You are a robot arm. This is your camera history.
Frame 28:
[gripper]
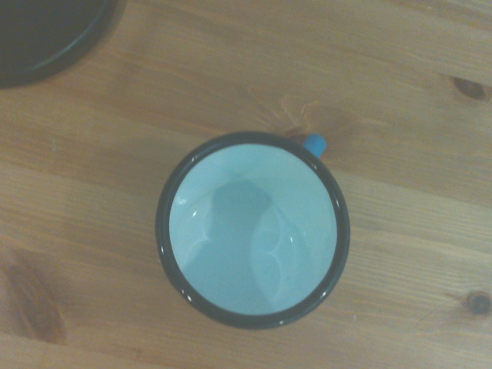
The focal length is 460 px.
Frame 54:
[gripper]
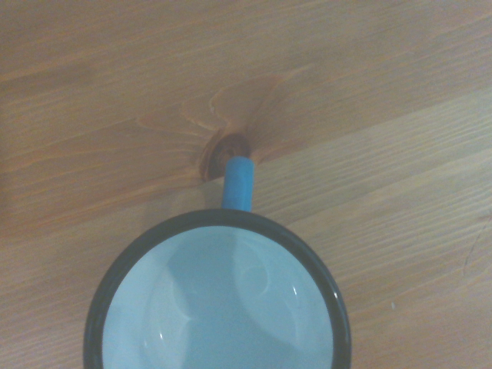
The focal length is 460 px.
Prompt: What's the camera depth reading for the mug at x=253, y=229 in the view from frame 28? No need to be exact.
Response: 294 mm

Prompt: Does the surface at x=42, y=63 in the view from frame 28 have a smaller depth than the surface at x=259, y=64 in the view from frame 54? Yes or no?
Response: no

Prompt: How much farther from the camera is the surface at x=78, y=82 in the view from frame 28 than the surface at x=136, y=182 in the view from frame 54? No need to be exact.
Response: 62 mm

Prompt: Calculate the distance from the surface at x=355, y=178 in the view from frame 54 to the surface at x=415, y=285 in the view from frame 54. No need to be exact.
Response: 62 mm

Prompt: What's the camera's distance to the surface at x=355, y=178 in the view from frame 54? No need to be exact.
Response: 244 mm

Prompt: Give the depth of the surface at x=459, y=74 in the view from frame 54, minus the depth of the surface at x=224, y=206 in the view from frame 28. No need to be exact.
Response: -44 mm

